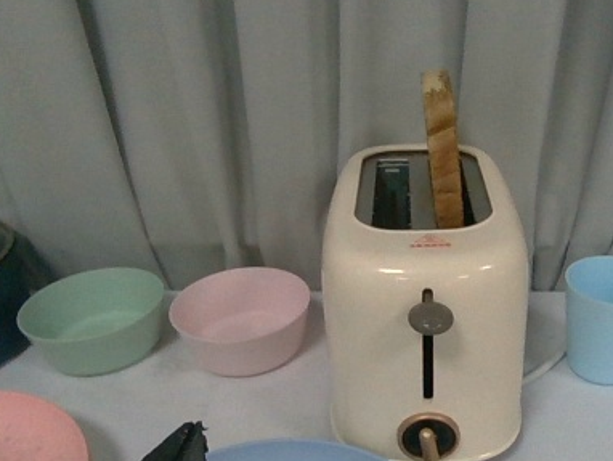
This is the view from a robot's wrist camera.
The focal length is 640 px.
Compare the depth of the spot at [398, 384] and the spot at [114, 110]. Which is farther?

the spot at [114, 110]

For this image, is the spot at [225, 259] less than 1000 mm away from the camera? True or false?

true

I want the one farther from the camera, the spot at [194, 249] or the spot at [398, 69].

the spot at [194, 249]

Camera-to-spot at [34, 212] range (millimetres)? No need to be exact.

622 mm

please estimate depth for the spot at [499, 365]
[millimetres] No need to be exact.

374 mm

